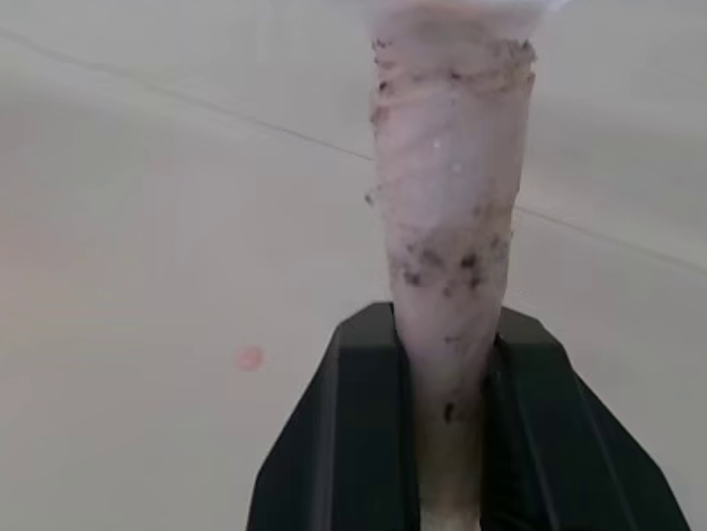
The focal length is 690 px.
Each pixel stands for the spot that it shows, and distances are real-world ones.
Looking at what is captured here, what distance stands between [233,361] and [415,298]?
0.08 meters

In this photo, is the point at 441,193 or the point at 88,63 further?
the point at 88,63

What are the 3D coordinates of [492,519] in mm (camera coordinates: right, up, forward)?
(15, -27, 72)

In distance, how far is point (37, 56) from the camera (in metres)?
0.22

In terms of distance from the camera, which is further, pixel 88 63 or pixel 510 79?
pixel 88 63

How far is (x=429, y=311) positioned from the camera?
0.231 ft

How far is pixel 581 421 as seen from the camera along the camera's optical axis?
6.7 cm

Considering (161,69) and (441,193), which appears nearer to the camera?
(441,193)

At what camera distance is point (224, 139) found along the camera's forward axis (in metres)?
0.19

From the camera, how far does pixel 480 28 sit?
0.200 ft

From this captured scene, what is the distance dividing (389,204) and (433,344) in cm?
1.5

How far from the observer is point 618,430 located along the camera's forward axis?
0.07 metres

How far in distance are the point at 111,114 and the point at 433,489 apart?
0.532 ft

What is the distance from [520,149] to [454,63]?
1.1cm

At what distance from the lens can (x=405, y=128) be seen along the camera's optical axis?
0.07 m

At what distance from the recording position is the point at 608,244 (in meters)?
0.16

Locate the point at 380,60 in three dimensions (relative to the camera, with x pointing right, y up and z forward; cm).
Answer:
(0.3, 2.0, 6.7)

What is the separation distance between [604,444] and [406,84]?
0.128ft

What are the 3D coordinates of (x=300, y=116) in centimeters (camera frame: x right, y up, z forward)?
(-1.5, 4.3, 19.8)

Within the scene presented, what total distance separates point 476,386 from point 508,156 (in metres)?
0.03

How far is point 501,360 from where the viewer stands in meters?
0.07
